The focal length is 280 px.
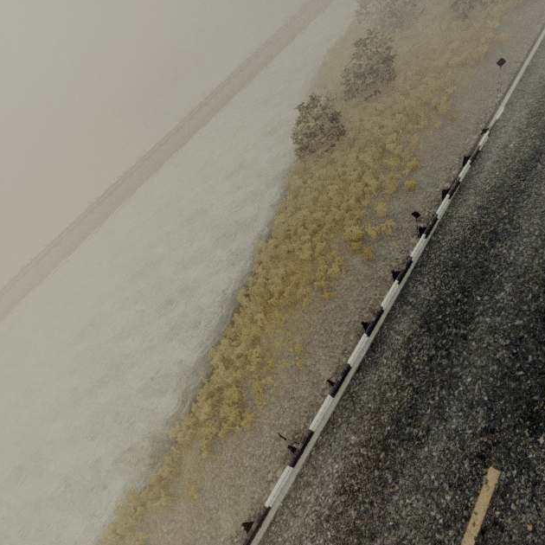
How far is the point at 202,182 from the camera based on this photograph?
2337 cm

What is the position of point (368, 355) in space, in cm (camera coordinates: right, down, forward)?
(293, 255, 842)

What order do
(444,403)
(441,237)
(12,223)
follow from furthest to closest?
(12,223), (441,237), (444,403)

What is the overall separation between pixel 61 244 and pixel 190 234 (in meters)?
17.6

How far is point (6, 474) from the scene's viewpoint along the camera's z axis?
13.8m

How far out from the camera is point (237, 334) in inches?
444

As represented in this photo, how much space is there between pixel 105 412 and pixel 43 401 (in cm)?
606

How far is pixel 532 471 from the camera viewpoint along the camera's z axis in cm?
554

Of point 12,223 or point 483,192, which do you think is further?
point 12,223

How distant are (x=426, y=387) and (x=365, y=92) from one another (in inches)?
710

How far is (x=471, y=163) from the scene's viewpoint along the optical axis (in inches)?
418

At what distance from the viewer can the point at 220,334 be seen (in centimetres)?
1226

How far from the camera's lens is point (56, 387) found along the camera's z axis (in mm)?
16187

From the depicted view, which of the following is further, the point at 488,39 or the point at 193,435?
the point at 488,39

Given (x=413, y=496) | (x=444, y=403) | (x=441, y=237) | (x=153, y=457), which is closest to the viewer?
(x=413, y=496)

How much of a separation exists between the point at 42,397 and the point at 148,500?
11.7 m

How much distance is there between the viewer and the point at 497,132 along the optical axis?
36.6 feet

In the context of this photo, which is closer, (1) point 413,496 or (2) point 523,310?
(1) point 413,496

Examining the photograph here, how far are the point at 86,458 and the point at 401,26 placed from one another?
33.0 meters

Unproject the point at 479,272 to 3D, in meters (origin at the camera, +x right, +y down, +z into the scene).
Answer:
(6.23, 0.01, 8.27)

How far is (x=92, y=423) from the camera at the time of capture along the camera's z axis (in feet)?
43.0
